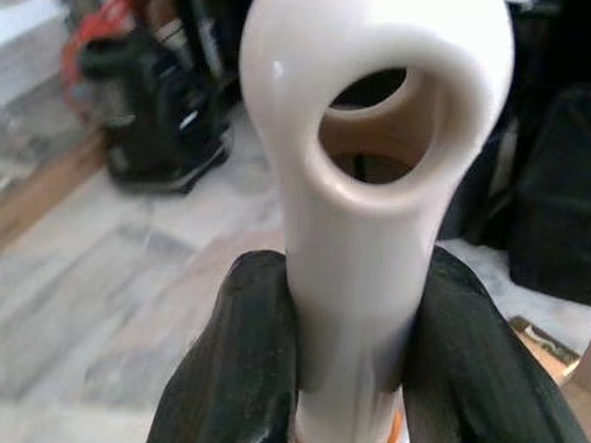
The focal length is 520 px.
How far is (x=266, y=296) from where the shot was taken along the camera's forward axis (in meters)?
0.075

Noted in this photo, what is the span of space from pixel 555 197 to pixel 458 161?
90.2 cm

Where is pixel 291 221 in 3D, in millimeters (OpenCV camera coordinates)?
(0, 0, 69)

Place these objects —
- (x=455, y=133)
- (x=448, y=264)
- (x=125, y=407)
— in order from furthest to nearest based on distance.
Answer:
(x=125, y=407) > (x=448, y=264) > (x=455, y=133)

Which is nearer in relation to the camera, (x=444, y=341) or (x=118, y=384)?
(x=444, y=341)

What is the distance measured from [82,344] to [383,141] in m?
1.104

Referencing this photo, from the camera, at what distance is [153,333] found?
3.433 feet

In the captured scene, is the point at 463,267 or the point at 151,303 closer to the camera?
the point at 463,267

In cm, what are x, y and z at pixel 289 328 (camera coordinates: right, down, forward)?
(-0.1, 1.5, 7.1)

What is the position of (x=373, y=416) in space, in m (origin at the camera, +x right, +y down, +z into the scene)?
(0.014, 0.036, 0.094)

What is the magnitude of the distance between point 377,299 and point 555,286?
1.012 m

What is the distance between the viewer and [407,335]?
0.080m

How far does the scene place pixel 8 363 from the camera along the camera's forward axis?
1.039 meters

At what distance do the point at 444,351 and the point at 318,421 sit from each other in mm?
38

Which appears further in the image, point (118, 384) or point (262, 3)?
point (118, 384)

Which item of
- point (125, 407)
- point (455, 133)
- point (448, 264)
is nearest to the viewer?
point (455, 133)

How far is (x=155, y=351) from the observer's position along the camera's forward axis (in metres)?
1.008

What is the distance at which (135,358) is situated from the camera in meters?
1.004

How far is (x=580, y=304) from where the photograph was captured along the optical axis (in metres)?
0.954

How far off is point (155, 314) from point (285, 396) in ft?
3.544

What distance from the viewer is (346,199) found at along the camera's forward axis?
6.2cm

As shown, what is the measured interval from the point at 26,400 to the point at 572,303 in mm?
1041

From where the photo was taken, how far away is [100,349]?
1033mm
